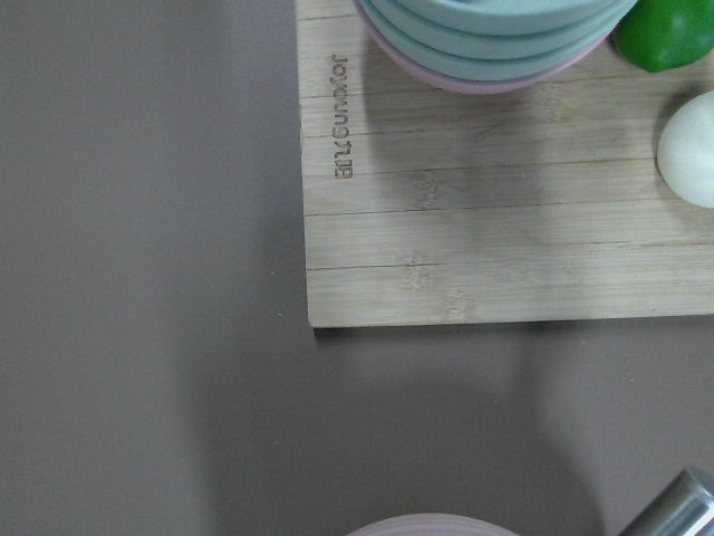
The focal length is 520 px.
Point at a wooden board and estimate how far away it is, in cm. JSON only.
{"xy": [519, 206], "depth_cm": 28.7}
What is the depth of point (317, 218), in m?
0.296
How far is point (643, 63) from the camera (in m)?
0.259
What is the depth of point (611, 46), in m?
0.283
